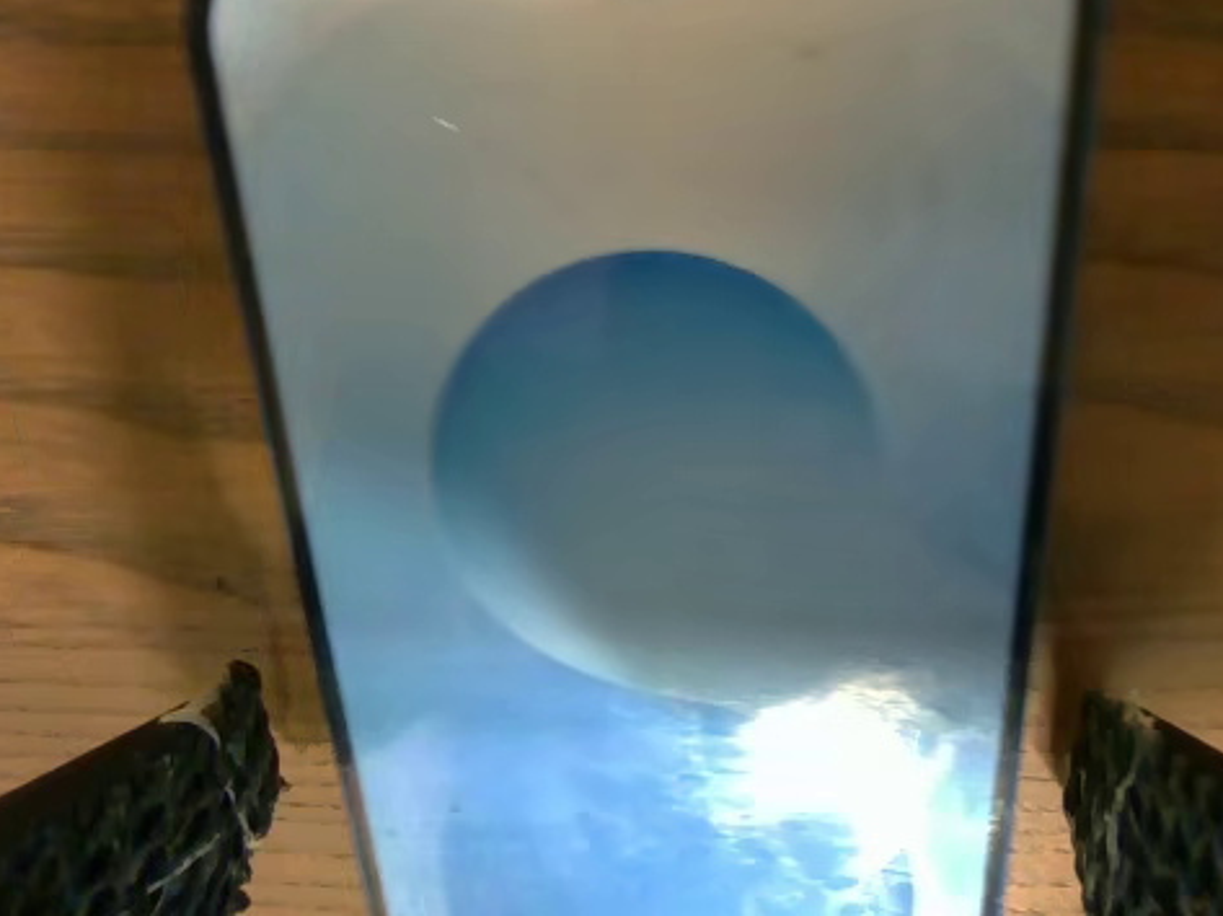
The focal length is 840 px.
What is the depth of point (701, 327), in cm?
8.3
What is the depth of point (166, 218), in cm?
8.1
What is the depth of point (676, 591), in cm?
9.3
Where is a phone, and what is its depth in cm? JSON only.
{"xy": [652, 221], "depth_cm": 8.0}
